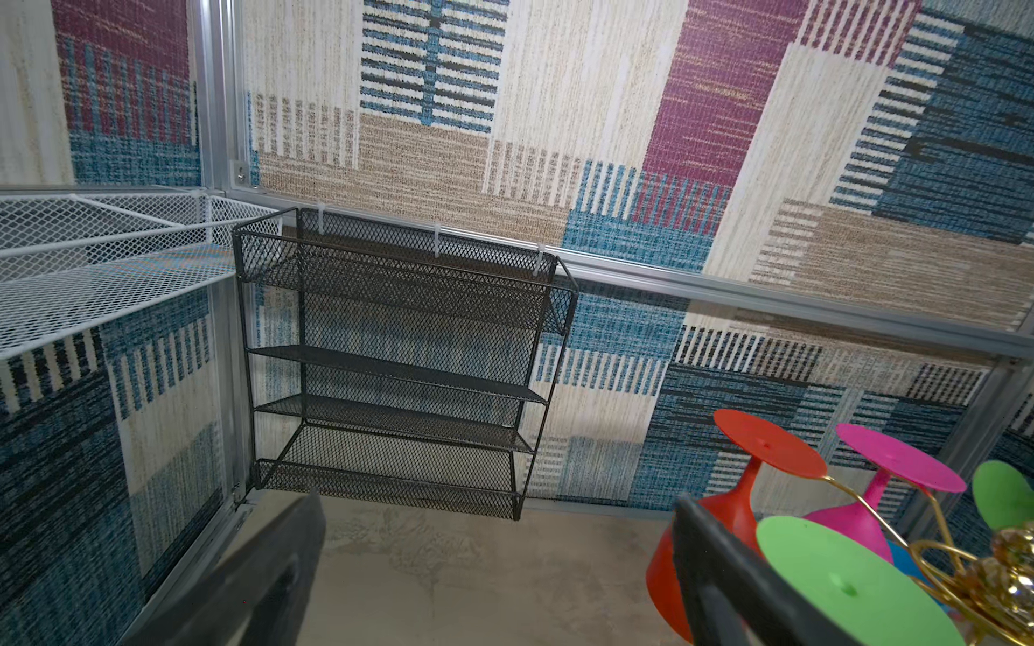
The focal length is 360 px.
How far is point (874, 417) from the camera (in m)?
0.632
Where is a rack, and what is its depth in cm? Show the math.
Pixel: (432, 427)
Edge pixels: (245, 342), (555, 382)
Size in the image = √((555 - 245)² + (382 - 342)²) = 313 px
True size ≈ 45.8 cm
Depth = focal length × true size / size in the image = 360 × 45.8 / 313 = 52.7 cm
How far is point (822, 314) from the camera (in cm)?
49.9
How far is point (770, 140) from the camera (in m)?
0.467
